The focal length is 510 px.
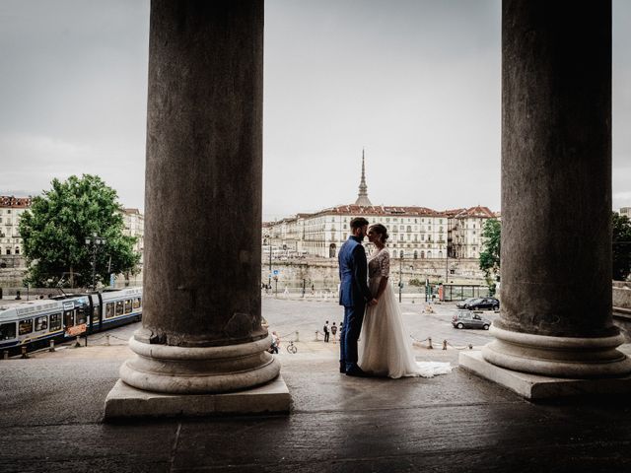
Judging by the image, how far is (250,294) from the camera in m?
4.39

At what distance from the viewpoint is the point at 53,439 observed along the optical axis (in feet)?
11.9

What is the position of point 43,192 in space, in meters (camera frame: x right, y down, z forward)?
(-28.34, -4.58, 53.69)

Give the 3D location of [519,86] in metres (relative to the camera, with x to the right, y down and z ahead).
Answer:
(2.04, -1.51, 5.16)

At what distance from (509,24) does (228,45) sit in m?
2.99

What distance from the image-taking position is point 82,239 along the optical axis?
51.7 meters

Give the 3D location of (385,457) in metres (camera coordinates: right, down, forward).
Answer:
(0.46, 1.46, 3.40)

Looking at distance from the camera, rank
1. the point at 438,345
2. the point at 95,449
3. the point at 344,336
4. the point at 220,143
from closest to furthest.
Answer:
1. the point at 95,449
2. the point at 220,143
3. the point at 344,336
4. the point at 438,345

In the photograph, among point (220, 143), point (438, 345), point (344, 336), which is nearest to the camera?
point (220, 143)

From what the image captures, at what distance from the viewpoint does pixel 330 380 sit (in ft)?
17.9

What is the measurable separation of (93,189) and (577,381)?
55.7 m

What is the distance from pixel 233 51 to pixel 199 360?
2558mm

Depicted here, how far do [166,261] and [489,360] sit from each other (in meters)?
3.47

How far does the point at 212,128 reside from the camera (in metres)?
4.22

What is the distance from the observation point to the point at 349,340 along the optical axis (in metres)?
5.89

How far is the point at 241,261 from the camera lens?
432cm

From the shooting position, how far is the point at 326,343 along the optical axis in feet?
109

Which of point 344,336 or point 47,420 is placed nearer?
point 47,420

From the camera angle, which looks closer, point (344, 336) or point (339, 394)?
point (339, 394)

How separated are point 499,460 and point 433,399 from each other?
1.41 metres

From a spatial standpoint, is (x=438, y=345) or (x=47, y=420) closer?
(x=47, y=420)

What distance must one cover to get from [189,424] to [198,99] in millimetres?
2584

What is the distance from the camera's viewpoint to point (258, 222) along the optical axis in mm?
4488
